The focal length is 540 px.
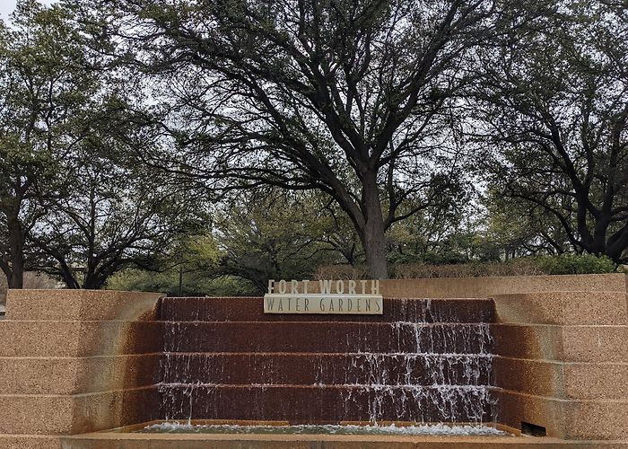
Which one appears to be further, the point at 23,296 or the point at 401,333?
the point at 401,333

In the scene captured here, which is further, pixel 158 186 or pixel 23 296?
pixel 158 186

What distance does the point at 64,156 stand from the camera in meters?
23.9

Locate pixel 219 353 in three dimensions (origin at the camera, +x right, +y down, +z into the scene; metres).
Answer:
(-1.86, 2.54, 10.62)

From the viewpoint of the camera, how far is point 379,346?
10727 mm

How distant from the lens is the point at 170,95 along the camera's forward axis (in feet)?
69.8

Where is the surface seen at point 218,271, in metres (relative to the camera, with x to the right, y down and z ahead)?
(-7.11, 3.50, 40.12)

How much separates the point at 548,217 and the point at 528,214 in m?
5.61

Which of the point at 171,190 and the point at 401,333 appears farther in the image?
the point at 171,190

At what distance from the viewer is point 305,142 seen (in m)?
22.8

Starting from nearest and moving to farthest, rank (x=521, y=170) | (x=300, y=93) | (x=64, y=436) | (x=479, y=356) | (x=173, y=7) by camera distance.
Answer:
(x=64, y=436) < (x=479, y=356) < (x=173, y=7) < (x=300, y=93) < (x=521, y=170)

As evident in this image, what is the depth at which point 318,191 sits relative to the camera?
1188 inches

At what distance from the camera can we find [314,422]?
33.4 ft

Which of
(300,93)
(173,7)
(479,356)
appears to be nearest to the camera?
(479,356)

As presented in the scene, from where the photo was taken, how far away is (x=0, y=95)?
2488 cm

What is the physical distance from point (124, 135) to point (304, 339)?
1392cm

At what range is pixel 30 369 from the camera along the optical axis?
8711 mm

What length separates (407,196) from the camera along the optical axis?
1040 inches

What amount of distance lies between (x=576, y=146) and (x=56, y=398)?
23.2m

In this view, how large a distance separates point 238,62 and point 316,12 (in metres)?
3.21

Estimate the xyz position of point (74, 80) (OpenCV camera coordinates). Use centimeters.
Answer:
(-1065, -639, 2394)

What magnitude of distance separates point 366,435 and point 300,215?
2798cm

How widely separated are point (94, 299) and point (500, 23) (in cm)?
1580
